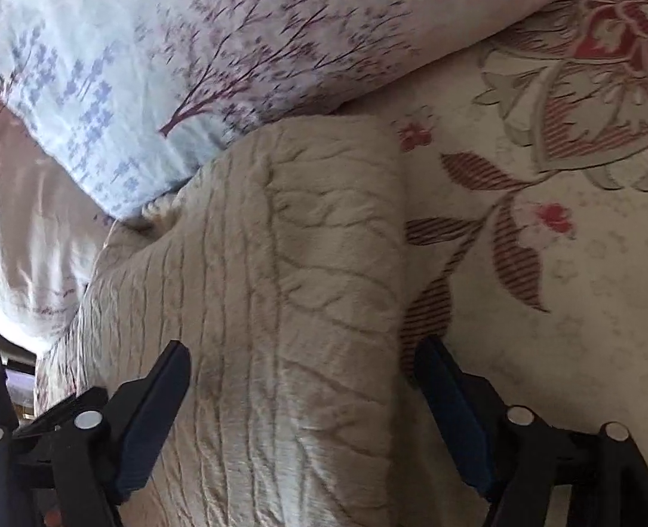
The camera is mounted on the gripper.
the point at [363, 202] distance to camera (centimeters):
11.2
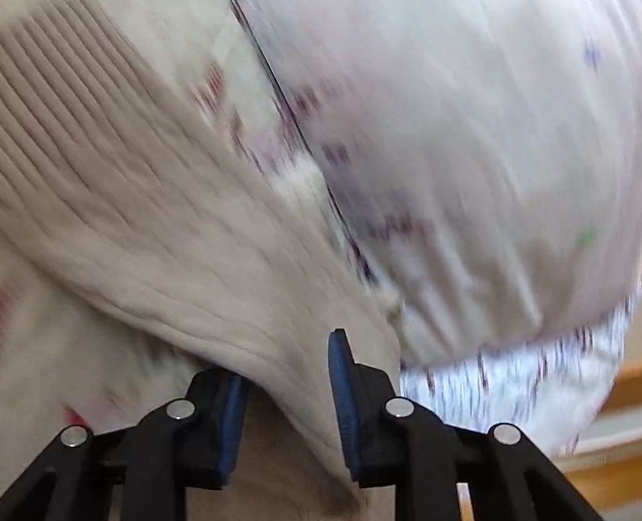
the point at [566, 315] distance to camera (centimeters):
27.1
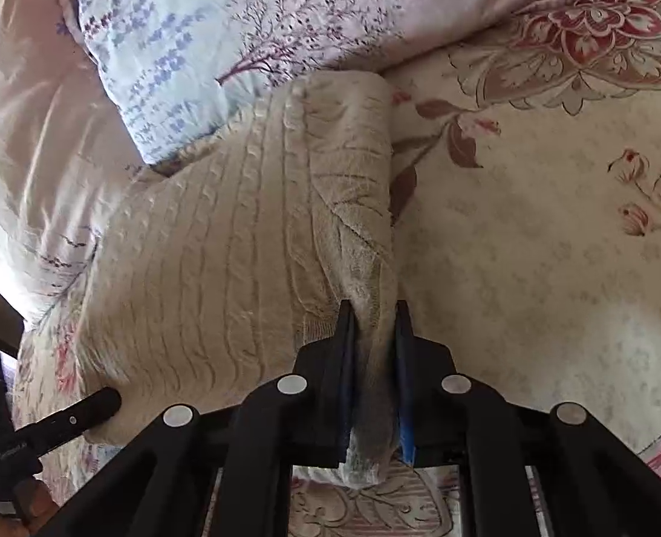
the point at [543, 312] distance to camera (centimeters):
10.8
